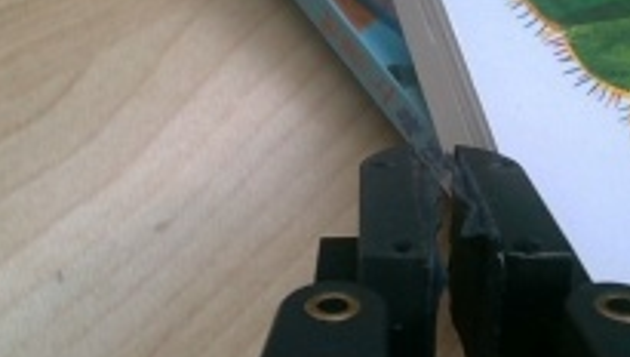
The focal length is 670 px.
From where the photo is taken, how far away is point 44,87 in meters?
0.14

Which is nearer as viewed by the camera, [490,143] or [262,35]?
[490,143]

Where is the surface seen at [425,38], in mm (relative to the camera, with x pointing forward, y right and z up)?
(100, 17, 21)

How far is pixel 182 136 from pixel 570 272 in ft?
0.29

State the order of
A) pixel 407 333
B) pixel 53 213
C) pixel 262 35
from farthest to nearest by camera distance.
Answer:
pixel 262 35 > pixel 53 213 > pixel 407 333

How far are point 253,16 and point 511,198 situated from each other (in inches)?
3.53

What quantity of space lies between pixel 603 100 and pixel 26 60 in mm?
108

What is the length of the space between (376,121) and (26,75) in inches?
2.80

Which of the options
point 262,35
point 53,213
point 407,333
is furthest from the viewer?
point 262,35

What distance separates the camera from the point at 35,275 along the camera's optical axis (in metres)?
0.12

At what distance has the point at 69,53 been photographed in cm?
13.9

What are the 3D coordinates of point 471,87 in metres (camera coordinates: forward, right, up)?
(0.092, 0.022, 0.013)

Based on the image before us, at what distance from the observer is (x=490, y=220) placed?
7.5cm

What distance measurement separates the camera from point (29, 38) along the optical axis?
138 mm

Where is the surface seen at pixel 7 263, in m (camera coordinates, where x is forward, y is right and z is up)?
(0.121, -0.054, -0.015)

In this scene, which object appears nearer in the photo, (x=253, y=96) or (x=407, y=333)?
(x=407, y=333)

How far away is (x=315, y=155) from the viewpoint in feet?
0.46

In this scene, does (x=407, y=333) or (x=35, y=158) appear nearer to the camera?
(x=407, y=333)

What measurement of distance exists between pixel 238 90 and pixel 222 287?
0.139 feet

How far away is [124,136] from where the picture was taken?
134mm

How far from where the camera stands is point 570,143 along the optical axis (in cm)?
9.1

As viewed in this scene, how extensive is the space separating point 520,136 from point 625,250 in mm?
21

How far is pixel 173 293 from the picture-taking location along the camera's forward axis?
0.12m
